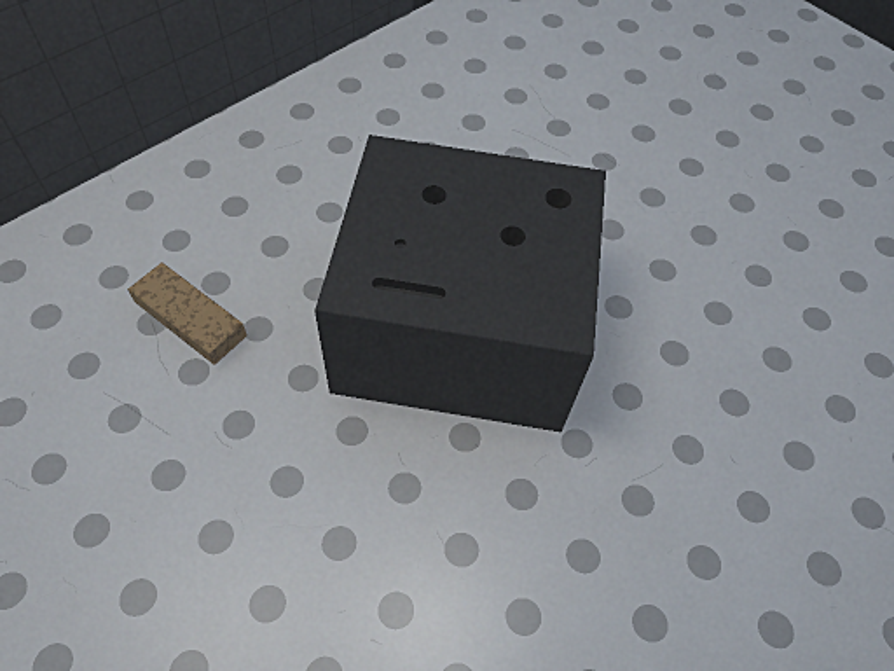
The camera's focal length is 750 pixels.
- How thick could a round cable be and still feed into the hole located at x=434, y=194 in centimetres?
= 1.2
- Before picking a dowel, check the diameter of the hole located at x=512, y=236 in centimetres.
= 1.2
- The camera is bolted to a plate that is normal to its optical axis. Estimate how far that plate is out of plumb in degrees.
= 58
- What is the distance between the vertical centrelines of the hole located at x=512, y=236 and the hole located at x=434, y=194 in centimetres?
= 4.4
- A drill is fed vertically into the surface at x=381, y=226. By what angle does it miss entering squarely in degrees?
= 0
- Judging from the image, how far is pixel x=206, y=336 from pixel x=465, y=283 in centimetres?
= 14.2
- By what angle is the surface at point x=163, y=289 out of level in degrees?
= 0
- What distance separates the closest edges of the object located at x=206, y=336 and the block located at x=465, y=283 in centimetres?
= 5.1
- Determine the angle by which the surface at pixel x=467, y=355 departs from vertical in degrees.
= 0
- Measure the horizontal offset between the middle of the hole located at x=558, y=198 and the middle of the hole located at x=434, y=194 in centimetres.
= 6.0
